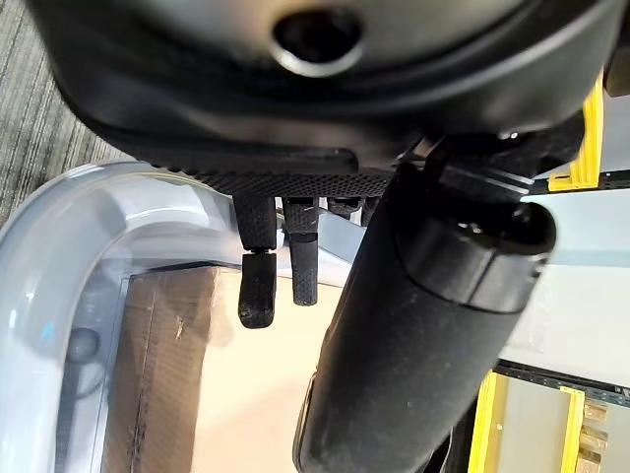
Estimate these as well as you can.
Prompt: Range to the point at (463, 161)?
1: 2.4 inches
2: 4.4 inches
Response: 1: 2.4 inches

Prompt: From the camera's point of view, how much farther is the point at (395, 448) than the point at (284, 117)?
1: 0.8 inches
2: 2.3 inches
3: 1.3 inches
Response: 3: 1.3 inches

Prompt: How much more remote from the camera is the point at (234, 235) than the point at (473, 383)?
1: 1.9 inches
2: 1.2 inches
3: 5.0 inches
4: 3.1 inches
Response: 4: 3.1 inches

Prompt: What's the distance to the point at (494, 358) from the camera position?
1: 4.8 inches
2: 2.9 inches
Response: 2: 2.9 inches

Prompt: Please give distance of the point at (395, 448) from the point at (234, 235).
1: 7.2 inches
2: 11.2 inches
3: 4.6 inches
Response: 3: 4.6 inches

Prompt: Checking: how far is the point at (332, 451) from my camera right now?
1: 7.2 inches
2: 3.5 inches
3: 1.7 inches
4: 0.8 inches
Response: 2: 3.5 inches

